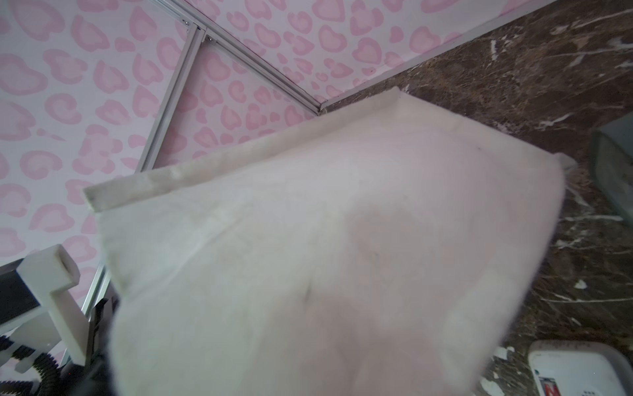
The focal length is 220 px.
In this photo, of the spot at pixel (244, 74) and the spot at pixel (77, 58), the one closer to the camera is the spot at pixel (77, 58).
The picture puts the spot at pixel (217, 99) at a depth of 63.9 centimeters.
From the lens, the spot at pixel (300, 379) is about 6.2 centimeters away.
